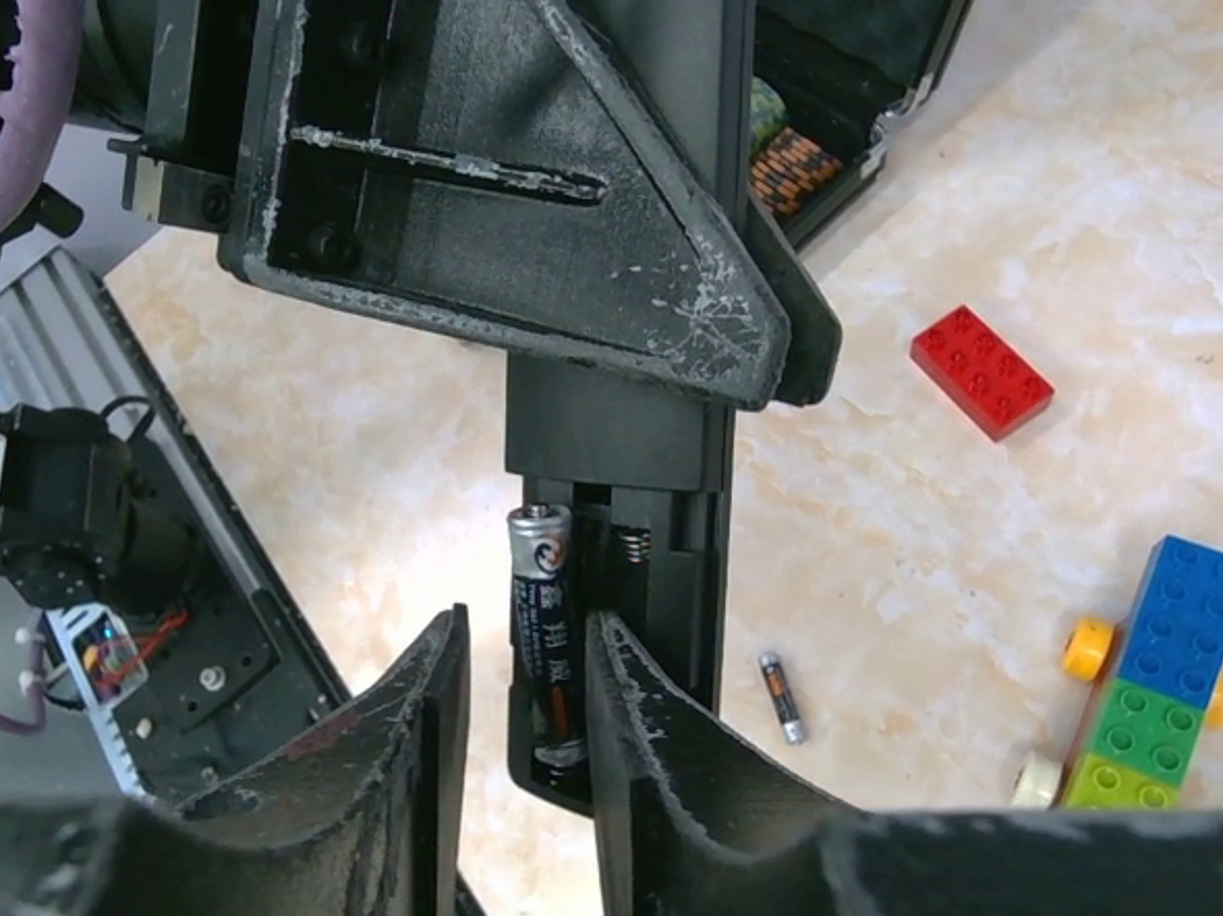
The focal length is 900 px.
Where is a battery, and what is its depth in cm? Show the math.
Position in the image: (542, 523)
Edges: (539, 504), (554, 767)
Span in pixels = √((554 − 539)² + (767 − 504)²) = 263 px
Actual span ≈ 4.4 cm
Distance = focal length × actual span / span in pixels = 900 × 4.4 / 263 = 15.1 cm
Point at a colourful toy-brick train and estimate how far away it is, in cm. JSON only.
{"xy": [1170, 693], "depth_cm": 34.3}
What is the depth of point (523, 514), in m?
0.14
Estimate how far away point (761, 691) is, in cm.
43.2
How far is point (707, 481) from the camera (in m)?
0.13
